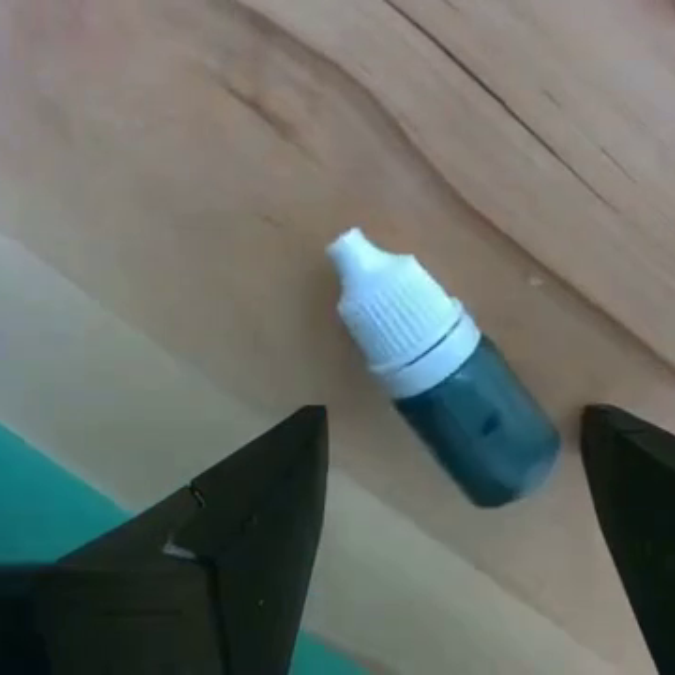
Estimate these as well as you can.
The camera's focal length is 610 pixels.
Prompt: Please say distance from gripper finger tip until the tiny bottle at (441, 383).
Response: About 18 millimeters

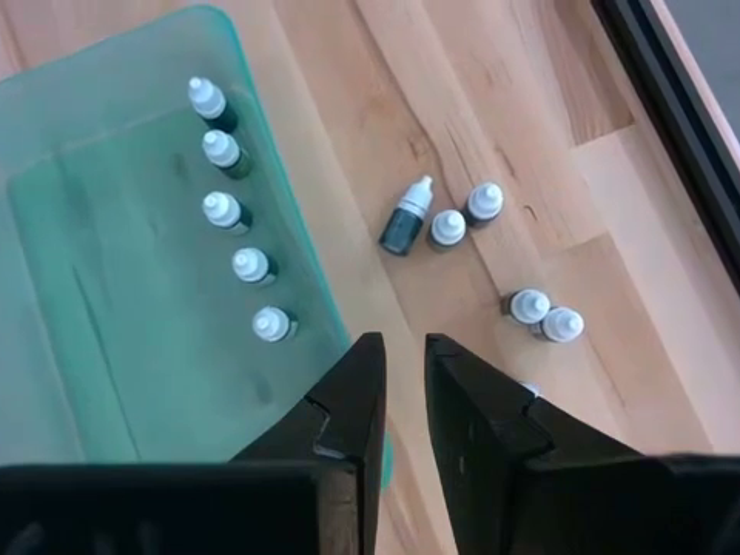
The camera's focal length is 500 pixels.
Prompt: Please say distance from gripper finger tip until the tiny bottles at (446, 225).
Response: About 163 millimeters

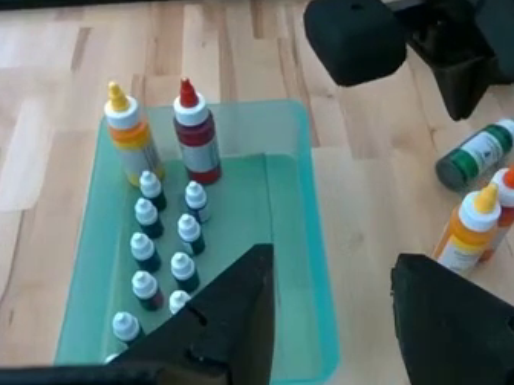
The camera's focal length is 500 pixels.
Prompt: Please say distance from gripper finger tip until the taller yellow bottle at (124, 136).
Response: About 354 millimeters

